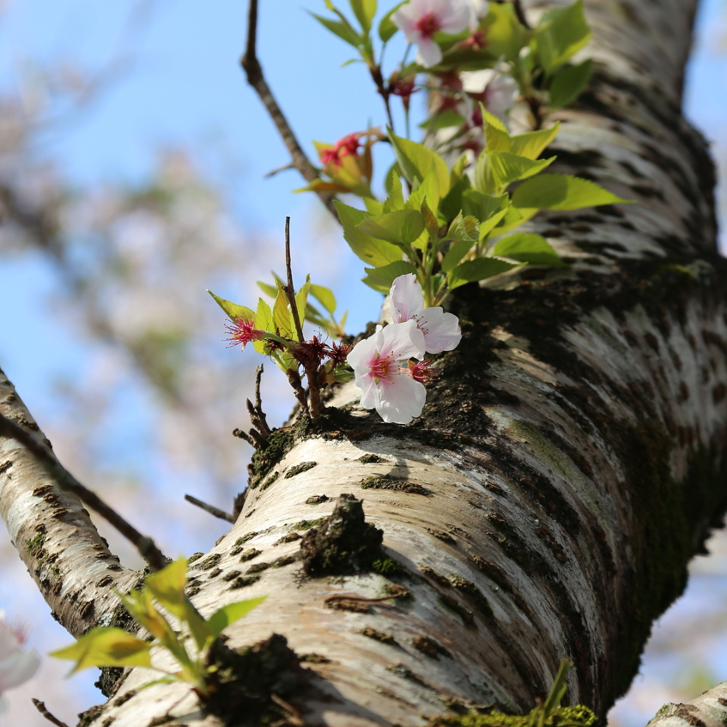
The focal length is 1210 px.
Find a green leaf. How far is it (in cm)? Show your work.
Position in the image: (561, 194)
Endpoints: (512, 194), (621, 197)
Size in pixels = √((621 - 512)² + (197 - 194)²) = 109 px
True size ≈ 3.9 cm
Distance = focal length · true size / size in pixels = 1210 · 3.9 / 109 = 43.3 cm
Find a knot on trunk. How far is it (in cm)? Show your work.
Position in the image: (341, 542)
Endpoints: (305, 575), (365, 521)
Size in pixels = √((365 - 305)² + (575 - 521)²) = 81 px
True size ≈ 2.2 cm
Distance = focal length · true size / size in pixels = 1210 · 2.2 / 81 = 32.9 cm
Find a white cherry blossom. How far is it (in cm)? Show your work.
Position in the image: (390, 372)
Endpoints: (387, 325), (395, 421)
Size in pixels = √((395 - 387)² + (421 - 325)²) = 96 px
True size ≈ 3.0 cm
Distance = focal length · true size / size in pixels = 1210 · 3.0 / 96 = 37.8 cm
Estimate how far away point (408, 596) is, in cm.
32.5
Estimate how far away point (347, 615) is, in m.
0.317
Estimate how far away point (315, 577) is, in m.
0.330
